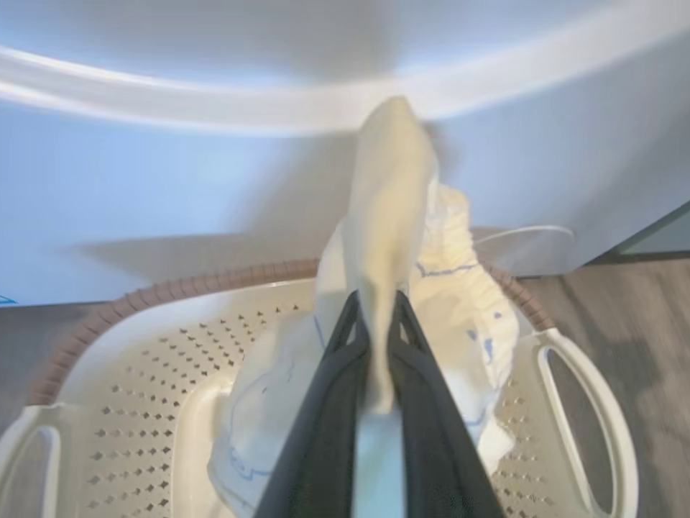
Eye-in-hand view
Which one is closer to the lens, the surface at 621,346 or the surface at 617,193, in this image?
surface at 617,193
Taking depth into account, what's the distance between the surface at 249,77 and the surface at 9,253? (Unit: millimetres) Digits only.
230
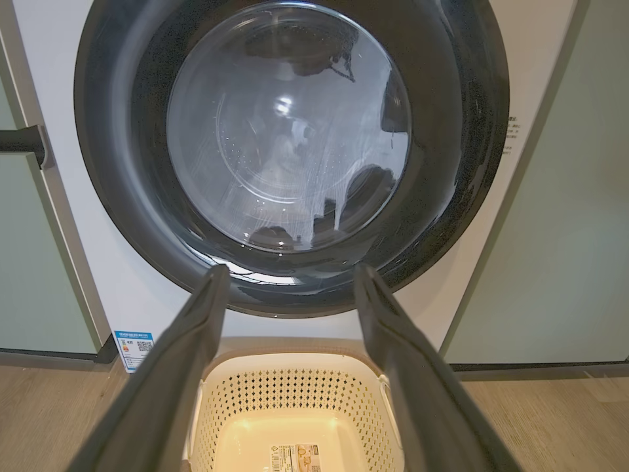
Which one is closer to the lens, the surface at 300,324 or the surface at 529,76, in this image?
surface at 529,76
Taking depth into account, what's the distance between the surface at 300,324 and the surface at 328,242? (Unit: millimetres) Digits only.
180
